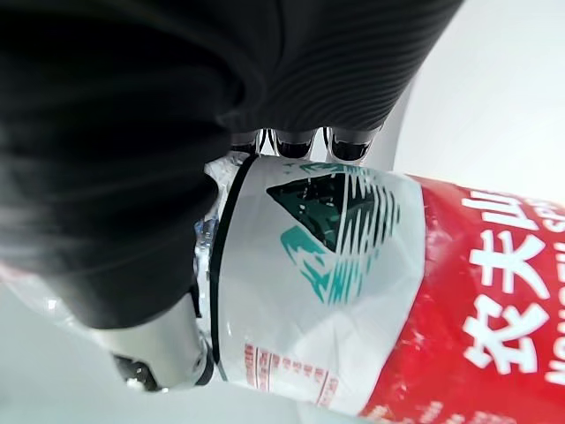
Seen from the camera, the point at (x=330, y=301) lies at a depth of 0.08 m.
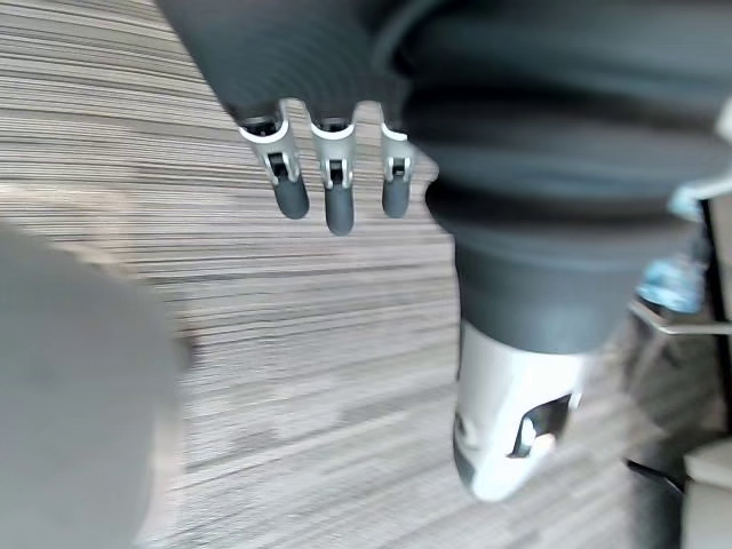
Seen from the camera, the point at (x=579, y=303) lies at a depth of 0.05 m.
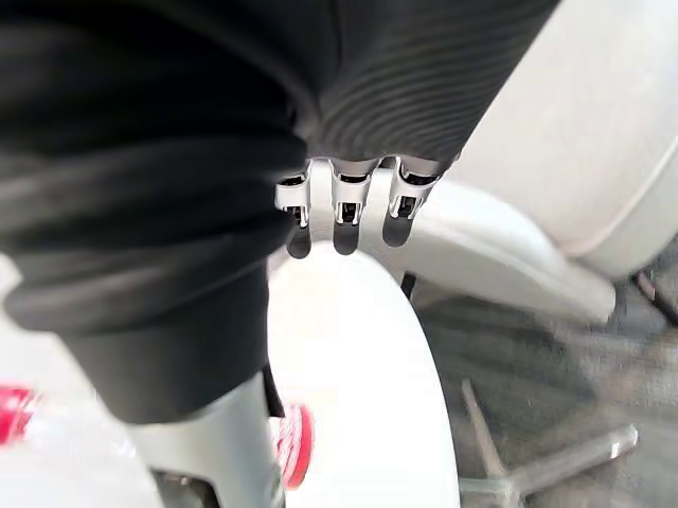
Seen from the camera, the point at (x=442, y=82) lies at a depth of 0.06 m.
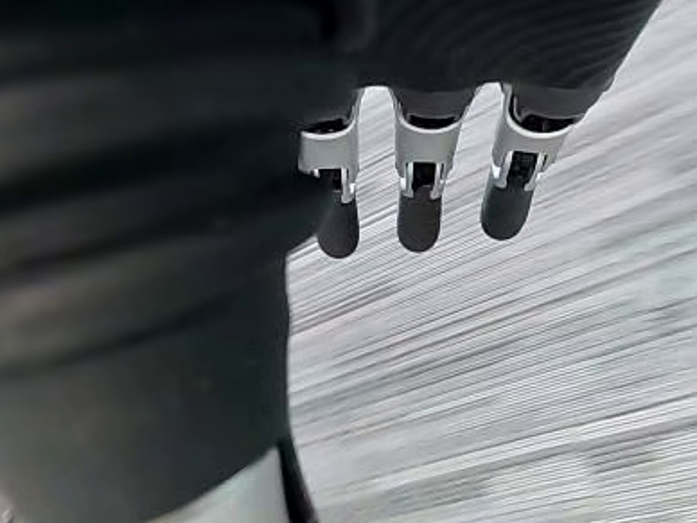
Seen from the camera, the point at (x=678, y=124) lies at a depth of 0.52 m.
